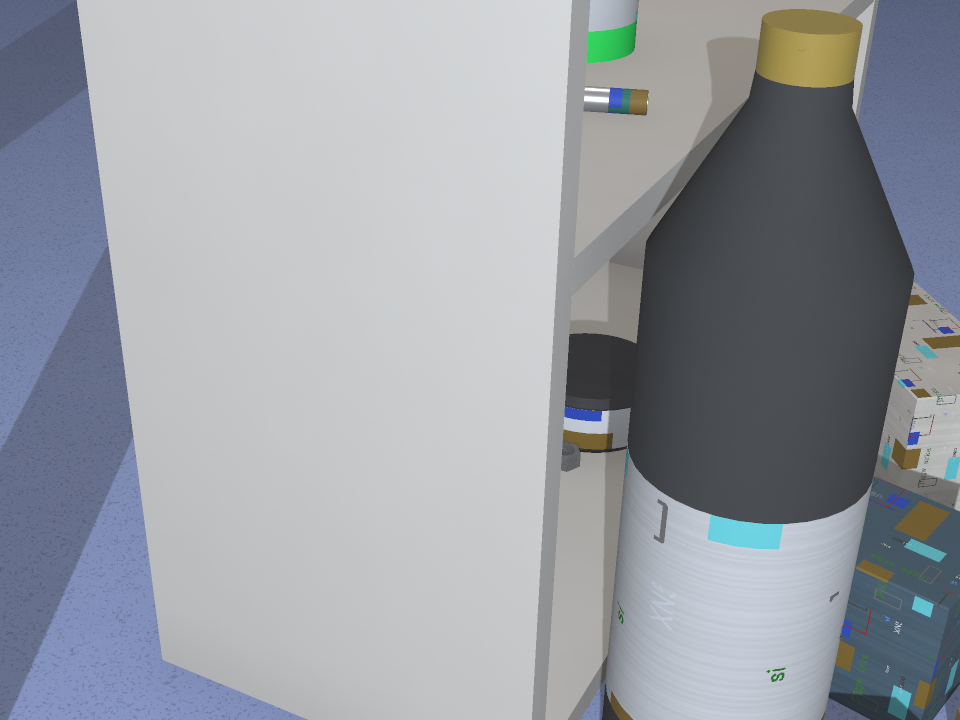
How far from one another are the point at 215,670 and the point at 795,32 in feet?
1.215

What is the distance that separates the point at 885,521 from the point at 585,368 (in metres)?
0.214

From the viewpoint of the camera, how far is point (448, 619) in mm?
492

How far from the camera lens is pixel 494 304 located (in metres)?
0.419

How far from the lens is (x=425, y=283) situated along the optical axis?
1.404 feet

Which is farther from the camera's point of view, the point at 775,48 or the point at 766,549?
the point at 766,549

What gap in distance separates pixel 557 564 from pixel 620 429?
10.7cm

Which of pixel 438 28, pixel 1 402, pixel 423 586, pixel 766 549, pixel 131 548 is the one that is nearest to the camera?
pixel 438 28

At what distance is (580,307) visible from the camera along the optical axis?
2.887 ft

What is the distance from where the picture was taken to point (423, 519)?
0.475m

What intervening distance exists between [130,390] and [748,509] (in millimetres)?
250

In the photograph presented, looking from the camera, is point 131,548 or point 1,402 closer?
point 131,548

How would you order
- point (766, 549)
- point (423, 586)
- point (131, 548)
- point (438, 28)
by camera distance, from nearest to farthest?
point (438, 28), point (766, 549), point (423, 586), point (131, 548)

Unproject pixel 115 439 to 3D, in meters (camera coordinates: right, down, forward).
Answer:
(-0.212, 0.046, 0.749)

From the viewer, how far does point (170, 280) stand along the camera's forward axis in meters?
0.482

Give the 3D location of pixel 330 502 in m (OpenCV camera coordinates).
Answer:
(-0.057, 0.055, 0.494)

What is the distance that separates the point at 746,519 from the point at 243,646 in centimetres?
24.0

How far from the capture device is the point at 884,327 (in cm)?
40.6

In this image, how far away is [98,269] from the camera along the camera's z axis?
37.31 inches

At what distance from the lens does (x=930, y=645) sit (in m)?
0.530

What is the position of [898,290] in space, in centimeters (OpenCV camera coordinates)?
(13.1, -2.2, 40.5)

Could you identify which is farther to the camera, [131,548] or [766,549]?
[131,548]

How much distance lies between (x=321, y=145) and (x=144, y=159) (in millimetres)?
78
